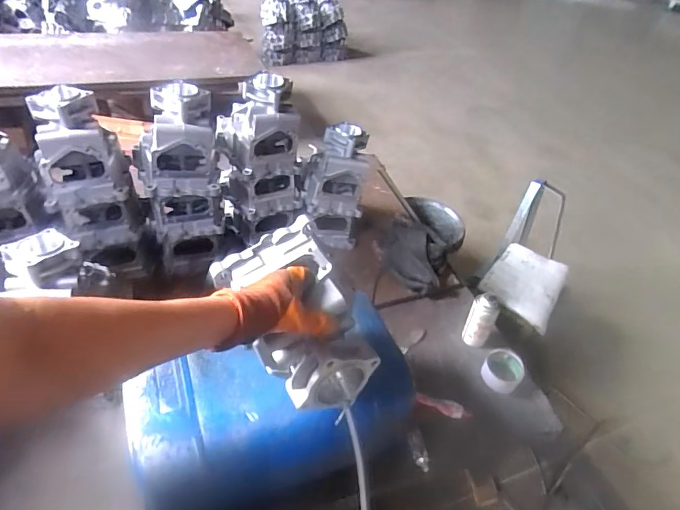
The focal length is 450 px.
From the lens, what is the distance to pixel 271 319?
0.482m

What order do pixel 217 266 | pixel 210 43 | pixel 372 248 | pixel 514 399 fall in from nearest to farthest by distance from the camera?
pixel 217 266 → pixel 514 399 → pixel 372 248 → pixel 210 43

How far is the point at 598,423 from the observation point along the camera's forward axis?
1455 millimetres

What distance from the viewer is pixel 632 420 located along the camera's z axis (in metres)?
1.470

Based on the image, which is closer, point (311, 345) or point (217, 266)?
point (311, 345)

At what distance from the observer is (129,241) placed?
103.7cm

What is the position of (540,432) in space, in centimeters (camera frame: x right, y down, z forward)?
(42.3, 37.4, 95.8)

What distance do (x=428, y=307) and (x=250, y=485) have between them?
0.645m

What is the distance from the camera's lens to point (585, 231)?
2265 millimetres

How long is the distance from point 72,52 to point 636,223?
293.0cm

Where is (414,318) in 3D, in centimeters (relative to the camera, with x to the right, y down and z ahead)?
(19.1, 16.2, 116.5)

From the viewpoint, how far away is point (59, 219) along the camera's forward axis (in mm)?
965

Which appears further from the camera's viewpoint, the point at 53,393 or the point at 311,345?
the point at 311,345

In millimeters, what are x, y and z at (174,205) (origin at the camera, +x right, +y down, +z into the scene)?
(-393, -117, 1076)

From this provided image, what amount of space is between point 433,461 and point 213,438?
0.532 m

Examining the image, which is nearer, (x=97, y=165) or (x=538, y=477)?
(x=97, y=165)

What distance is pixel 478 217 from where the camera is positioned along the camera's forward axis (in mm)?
2203

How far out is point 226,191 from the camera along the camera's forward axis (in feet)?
4.010

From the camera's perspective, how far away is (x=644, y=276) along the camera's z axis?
2014mm

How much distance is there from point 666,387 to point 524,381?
0.930 m

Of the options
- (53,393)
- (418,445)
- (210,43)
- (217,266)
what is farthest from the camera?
(210,43)

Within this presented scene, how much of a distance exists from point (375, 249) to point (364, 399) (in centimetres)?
62.3

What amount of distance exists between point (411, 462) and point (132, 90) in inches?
78.93
